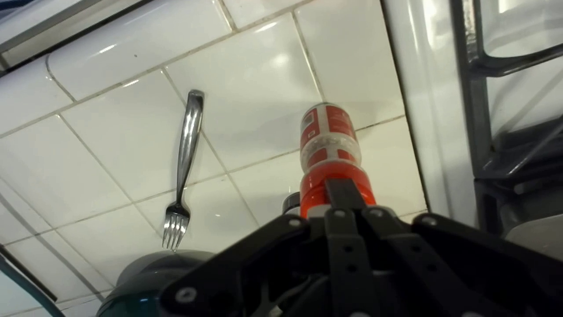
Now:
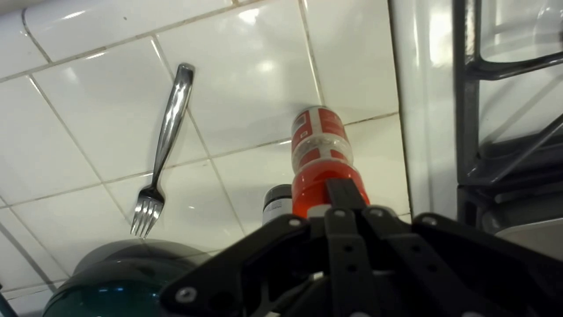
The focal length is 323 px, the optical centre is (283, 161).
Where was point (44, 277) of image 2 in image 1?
[92, 288]
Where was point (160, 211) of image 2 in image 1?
[186, 225]
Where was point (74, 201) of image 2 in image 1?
[110, 220]
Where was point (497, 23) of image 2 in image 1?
[501, 14]
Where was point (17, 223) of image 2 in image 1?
[63, 243]
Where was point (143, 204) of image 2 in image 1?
[171, 220]
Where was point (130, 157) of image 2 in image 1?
[155, 178]
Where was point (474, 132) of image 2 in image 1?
[485, 126]
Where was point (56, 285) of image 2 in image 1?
[103, 295]
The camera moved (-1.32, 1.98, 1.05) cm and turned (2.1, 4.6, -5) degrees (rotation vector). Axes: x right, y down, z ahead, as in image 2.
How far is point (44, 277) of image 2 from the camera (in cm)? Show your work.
Same point in image 1: (92, 288)
Lens distortion: small
With the camera's turn undone = (92, 288) rotated by (-2.1, -4.6, 5) degrees = (40, 290)
Shift in y = 290 - 277 = 13 px
Pixels from centre = 290 - 161 = 129 px
Depth = (focal length * move down - pixels from centre * move ahead) / shift = (323 * 1.98 - 129 * 1.05) / 13 = (639.54 - 135.45) / 13 = 504.09 / 13 = 38.8 cm
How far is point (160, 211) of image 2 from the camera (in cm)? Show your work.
Same point in image 1: (186, 225)
Lens distortion: small
With the camera's turn undone = (186, 225) rotated by (-2.1, -4.6, 5) degrees = (150, 229)
Shift in y = 229 - 211 = 18 px
Pixels from centre = 229 - 161 = 68 px
Depth = (focal length * move down - pixels from centre * move ahead) / shift = (323 * 1.98 - 68 * 1.05) / 18 = (639.54 - 71.4) / 18 = 568.14 / 18 = 31.6 cm
